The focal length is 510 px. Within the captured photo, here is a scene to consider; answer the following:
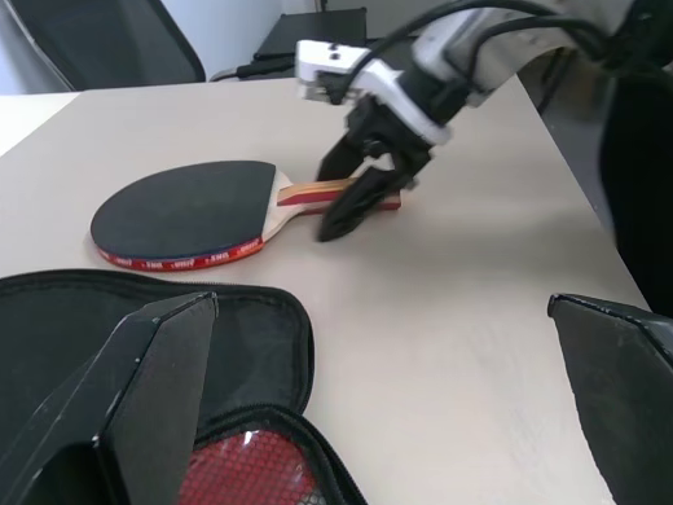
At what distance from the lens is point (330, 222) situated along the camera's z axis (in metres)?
0.384

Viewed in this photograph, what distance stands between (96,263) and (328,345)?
22.3 cm

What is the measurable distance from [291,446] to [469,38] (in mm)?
252

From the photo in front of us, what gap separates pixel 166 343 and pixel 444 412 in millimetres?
212

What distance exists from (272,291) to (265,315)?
0.79 inches

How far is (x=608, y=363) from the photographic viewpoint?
81mm

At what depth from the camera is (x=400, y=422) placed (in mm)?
258

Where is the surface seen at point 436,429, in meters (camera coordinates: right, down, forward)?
(0.050, 0.089, 0.252)

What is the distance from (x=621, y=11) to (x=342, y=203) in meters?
0.207

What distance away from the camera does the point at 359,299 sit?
13.17 inches

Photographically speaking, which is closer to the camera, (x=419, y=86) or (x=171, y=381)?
(x=171, y=381)

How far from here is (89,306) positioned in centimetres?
36.0

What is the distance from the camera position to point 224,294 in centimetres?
34.8

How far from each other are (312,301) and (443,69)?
17.1 centimetres

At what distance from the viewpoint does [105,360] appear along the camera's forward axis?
0.069 m

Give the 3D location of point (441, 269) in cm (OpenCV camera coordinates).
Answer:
(7.2, 1.2, 34.7)

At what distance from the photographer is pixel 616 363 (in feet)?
0.258

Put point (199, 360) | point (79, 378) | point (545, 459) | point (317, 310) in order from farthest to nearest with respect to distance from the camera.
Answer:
point (317, 310) → point (545, 459) → point (199, 360) → point (79, 378)

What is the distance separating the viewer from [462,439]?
0.807 feet

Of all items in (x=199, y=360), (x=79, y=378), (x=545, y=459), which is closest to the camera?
(x=79, y=378)

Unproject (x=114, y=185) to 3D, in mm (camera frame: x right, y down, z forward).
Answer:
(-224, -67, 519)

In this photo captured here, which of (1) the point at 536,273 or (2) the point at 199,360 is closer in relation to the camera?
(2) the point at 199,360

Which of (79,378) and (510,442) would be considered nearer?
(79,378)
